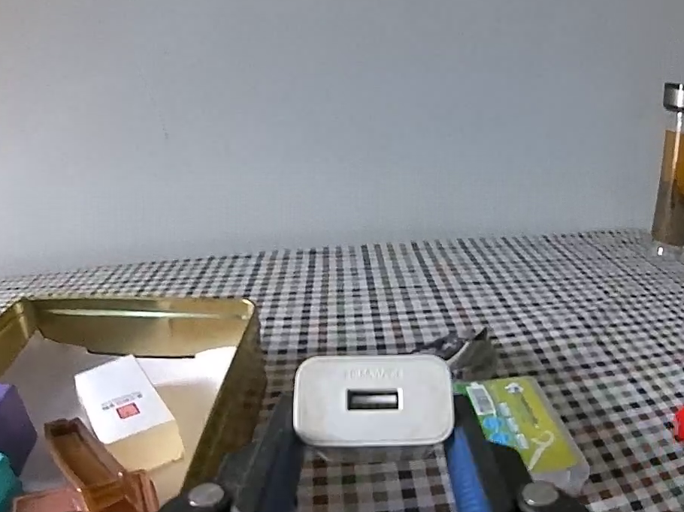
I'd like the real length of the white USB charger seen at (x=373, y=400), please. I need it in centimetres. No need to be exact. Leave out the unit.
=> 4
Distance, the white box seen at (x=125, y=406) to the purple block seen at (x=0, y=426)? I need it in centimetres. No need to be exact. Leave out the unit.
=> 8
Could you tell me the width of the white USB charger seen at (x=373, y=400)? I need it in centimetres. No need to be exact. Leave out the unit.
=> 2
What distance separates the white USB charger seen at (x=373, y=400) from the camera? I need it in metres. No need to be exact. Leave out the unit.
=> 0.11
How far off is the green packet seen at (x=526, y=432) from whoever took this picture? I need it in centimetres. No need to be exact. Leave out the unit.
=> 20
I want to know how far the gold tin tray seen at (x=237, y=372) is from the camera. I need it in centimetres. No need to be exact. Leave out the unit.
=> 21
